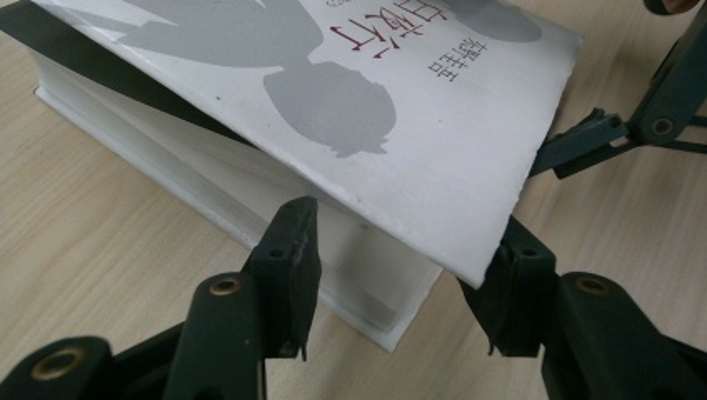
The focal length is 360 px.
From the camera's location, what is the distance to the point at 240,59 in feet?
0.293

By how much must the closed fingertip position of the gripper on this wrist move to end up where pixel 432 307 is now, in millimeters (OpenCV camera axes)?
(22, 36, 33)

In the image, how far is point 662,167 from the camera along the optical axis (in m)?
0.173

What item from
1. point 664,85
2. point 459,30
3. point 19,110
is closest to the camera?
point 664,85

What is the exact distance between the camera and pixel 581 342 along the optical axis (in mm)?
56

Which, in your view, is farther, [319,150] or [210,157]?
[210,157]

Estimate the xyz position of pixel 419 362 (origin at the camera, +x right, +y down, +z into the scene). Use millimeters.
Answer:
(25, 63, 139)

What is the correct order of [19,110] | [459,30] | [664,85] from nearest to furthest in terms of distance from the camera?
[664,85]
[459,30]
[19,110]

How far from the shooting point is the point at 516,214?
0.536 ft

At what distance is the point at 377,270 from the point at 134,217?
111 millimetres

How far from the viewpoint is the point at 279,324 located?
71 millimetres

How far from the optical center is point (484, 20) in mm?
141

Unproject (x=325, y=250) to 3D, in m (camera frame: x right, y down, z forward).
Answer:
(-0.010, 0.019, 0.136)

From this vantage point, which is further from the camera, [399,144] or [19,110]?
[19,110]

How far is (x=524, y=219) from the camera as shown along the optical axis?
0.163 metres

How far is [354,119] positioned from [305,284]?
0.129 ft

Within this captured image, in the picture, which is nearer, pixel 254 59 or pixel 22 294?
pixel 254 59

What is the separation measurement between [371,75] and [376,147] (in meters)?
0.025

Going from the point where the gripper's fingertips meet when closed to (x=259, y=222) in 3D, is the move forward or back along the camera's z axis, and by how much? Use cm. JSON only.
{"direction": "forward", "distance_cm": 3.3}

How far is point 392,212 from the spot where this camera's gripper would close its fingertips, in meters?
0.041

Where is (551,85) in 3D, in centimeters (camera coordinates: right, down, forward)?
(6.1, -3.5, 11.1)

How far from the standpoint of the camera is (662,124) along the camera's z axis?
0.109 meters

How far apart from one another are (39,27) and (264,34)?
0.306ft

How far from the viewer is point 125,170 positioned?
0.168 metres

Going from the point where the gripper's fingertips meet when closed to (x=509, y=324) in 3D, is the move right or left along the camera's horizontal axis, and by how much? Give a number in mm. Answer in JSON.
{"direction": "right", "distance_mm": 22}

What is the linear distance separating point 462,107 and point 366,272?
0.226 feet

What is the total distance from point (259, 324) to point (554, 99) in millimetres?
101
